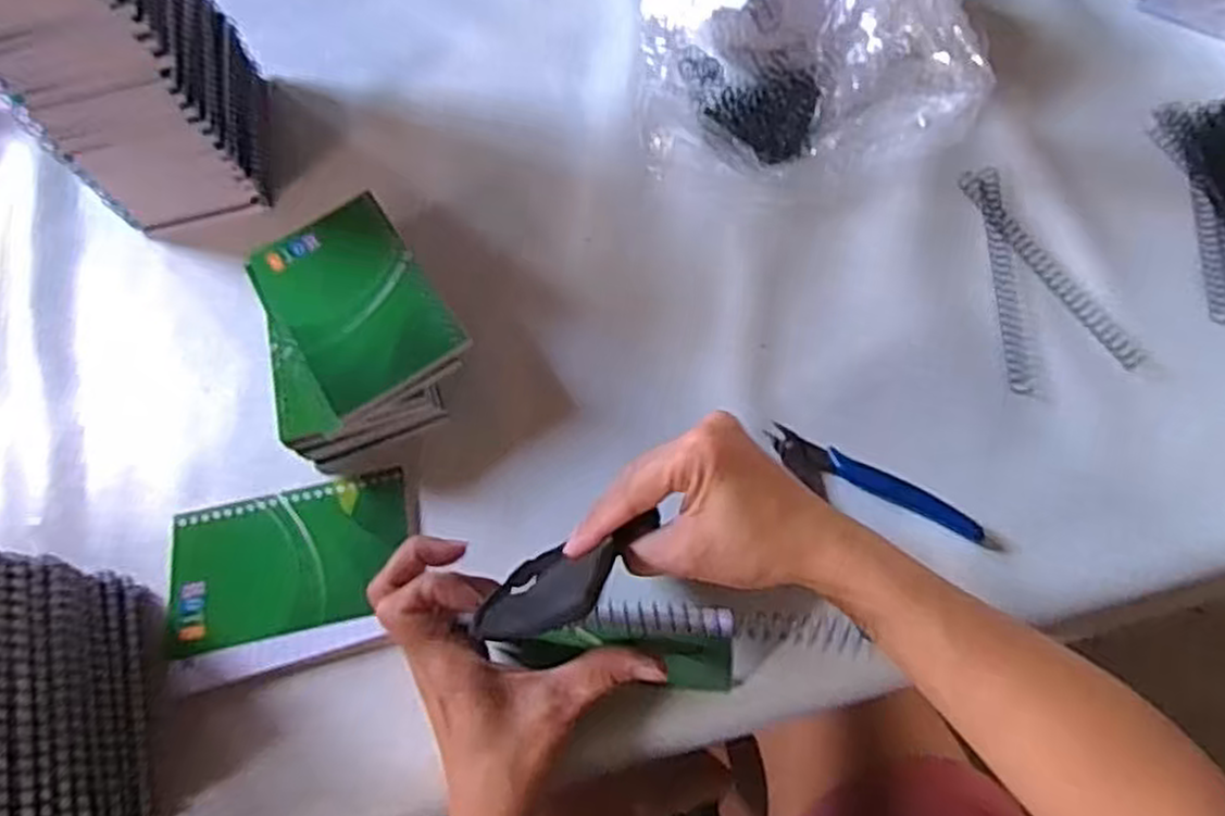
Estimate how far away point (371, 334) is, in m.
0.467
